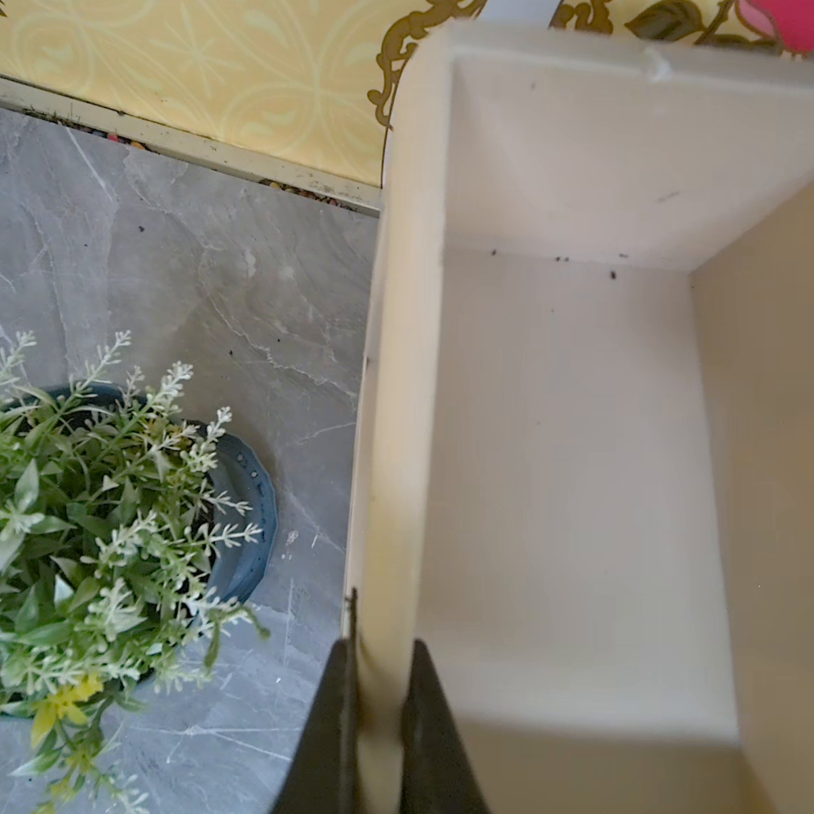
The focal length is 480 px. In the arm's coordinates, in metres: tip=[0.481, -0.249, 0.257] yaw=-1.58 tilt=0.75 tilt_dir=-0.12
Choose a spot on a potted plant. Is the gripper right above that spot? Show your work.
Potted plant: at (50, 536)
Where the gripper would land: (370, 668)
Error right in the image ≈ -0.109 m
Error up in the image ≈ 0.025 m
Image right, in the arm's axes = (cos(yaw), sin(yaw)) = (cos(-1.58), sin(-1.58)) = (-0.009, -1.000)
Image up, in the arm's axes = (-sin(yaw), cos(yaw)) = (1.000, -0.009)
Move = error right × image right + error up × image up = -0.109 × (-0.009, -1.000) + 0.025 × (1.000, -0.009) = (0.026, 0.109) m
New position = tip + move = (0.481, -0.249) + (0.026, 0.109) = (0.507, -0.140) m
Distance to move = √(0.026² + 0.109²) = 0.112 m
Lined up (within 0.02 m)? 0.112 ≥ 0.02, so no
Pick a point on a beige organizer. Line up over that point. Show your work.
Beige organizer: at (662, 415)
Where the gripper would land: (370, 668)
Error right in the image ≈ 0.104 m
Error up in the image ≈ 0.062 m
Image right, in the arm's axes = (cos(yaw), sin(yaw)) = (cos(-1.58), sin(-1.58)) = (-0.009, -1.000)
Image up, in the arm's axes = (-sin(yaw), cos(yaw)) = (1.000, -0.009)
Move = error right × image right + error up × image up = 0.104 × (-0.009, -1.000) + 0.062 × (1.000, -0.009) = (0.061, -0.105) m
New position = tip + move = (0.481, -0.249) + (0.061, -0.105) = (0.542, -0.354) m
Distance to move = √(0.061² + (-0.105)²) = 0.121 m
Lined up before the move (within 0.02 m)? 0.121 ≥ 0.02, so no
